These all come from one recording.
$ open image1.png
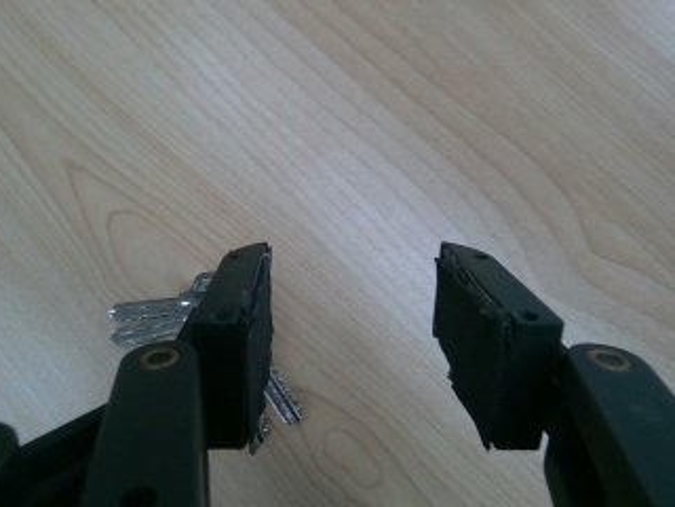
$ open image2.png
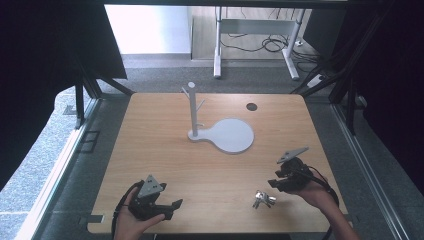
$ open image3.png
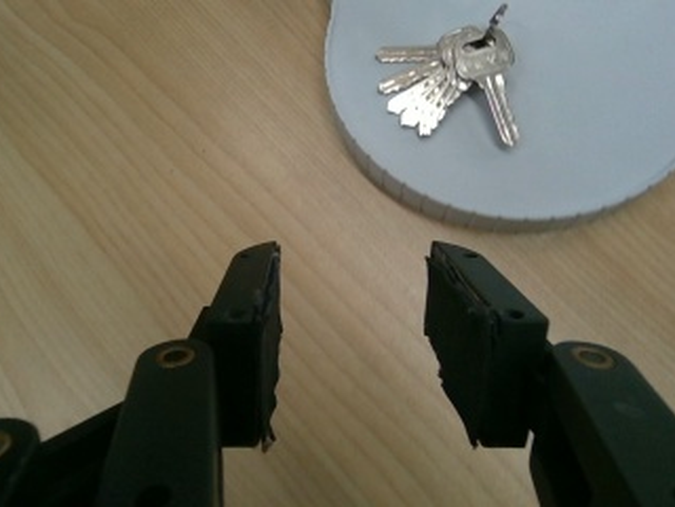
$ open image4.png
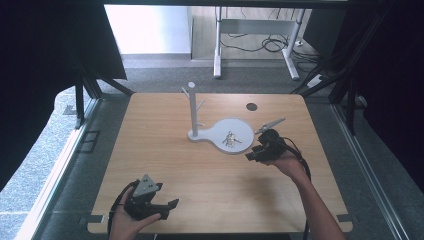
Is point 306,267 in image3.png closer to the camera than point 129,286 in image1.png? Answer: No.
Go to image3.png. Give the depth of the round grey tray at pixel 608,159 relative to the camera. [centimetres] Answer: 19
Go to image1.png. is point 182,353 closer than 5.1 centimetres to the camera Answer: No.
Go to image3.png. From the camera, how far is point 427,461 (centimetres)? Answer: 17
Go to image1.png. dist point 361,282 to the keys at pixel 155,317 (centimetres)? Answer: 8
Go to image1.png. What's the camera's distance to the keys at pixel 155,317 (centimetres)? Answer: 17
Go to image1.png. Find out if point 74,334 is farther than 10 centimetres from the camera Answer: Yes.
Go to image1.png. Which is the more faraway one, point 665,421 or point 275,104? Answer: point 275,104
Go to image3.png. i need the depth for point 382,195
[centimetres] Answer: 21
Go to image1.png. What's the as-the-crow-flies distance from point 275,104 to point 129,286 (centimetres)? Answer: 9
